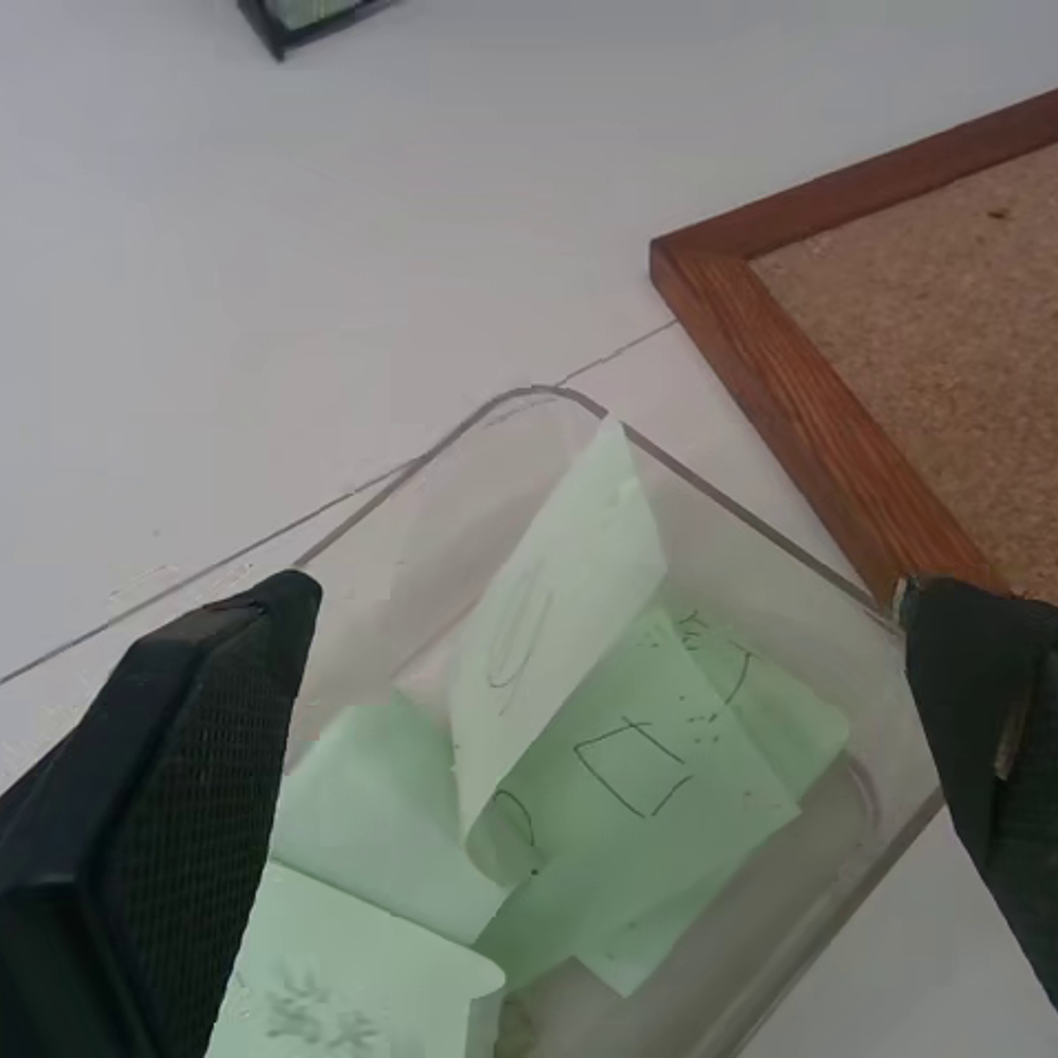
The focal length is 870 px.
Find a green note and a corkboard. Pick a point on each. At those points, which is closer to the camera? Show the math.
Green note: pixel (366, 810), depth ≈ 15.9 cm
Corkboard: pixel (1028, 320), depth ≈ 21.4 cm
Compare the depths: 15.9 < 21.4
Closer: green note
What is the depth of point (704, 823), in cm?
16.1
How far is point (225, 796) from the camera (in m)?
0.075
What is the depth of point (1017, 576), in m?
0.179
